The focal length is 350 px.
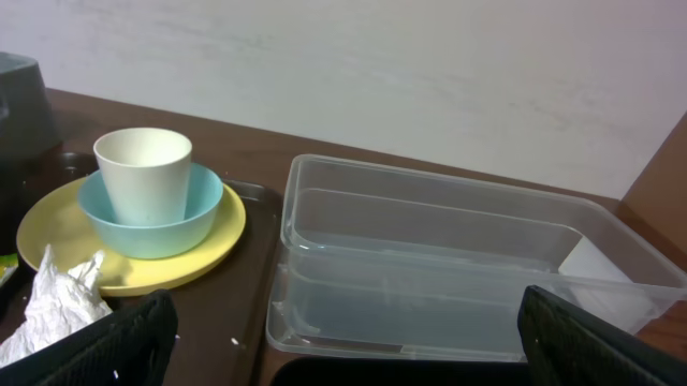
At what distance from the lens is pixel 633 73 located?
537 mm

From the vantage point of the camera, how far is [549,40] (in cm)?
51.9

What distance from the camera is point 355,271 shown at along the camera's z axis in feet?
0.74

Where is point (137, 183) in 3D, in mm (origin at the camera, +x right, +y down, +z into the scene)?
(-167, -6, 285)

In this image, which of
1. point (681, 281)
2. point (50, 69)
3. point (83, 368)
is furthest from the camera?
point (50, 69)

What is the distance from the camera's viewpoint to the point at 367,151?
608 millimetres

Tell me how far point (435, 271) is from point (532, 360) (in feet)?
0.46

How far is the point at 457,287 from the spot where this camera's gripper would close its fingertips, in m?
0.17

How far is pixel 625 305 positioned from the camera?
25.9 centimetres

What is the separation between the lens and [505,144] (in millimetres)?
602

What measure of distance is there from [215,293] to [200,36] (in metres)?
0.42

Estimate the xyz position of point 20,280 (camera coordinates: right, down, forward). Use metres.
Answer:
(-0.244, 0.068, 0.263)

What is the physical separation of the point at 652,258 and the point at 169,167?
41.9 cm

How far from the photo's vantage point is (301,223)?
35.0 cm

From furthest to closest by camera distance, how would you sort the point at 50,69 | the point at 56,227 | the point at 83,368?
1. the point at 50,69
2. the point at 56,227
3. the point at 83,368

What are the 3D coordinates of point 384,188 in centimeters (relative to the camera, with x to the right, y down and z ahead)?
(4.3, -0.3, 34.0)

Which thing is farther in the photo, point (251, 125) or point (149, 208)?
point (251, 125)

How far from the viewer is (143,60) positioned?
0.56 meters

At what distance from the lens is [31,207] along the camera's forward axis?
0.33 metres

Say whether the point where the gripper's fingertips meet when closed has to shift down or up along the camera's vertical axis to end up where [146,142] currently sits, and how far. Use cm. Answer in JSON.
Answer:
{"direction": "up", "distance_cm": 8.0}

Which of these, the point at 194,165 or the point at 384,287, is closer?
the point at 384,287

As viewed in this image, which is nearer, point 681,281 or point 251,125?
point 681,281

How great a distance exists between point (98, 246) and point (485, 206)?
1.211 ft

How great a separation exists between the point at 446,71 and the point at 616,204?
0.41 meters

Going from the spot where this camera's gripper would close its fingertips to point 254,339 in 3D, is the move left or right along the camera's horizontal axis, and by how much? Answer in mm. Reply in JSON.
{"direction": "left", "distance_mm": 64}

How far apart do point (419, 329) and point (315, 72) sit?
1.399 ft

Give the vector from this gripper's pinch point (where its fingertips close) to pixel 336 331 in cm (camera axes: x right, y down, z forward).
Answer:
(-0.3, 7.2, 17.1)
